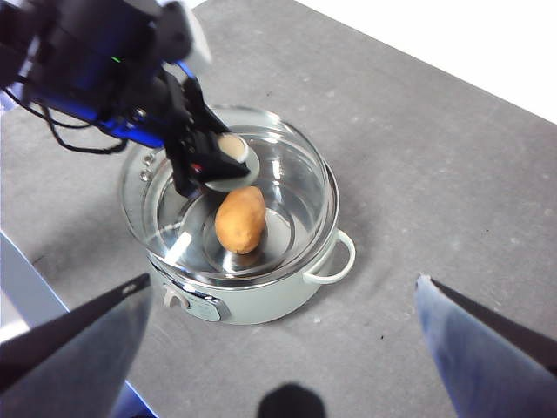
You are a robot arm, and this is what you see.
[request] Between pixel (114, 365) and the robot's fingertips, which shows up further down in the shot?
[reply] Pixel (114, 365) is further down in the shot.
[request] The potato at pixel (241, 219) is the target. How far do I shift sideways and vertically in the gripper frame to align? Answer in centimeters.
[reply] You'd move 5.5 centimeters left and 12.1 centimeters down.
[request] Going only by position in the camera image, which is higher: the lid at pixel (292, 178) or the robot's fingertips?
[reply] The lid at pixel (292, 178) is higher in the camera image.
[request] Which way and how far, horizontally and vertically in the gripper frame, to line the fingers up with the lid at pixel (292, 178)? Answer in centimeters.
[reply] You'd move 1.2 centimeters right and 8.9 centimeters down.
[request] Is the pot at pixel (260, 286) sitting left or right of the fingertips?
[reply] My answer: left.
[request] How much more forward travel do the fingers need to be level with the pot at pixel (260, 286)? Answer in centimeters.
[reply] It's 24.3 centimeters.
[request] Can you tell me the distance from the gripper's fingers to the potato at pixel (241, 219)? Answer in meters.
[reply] That's about 0.367 meters.
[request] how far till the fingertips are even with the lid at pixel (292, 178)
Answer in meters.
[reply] Looks like 0.412 meters.
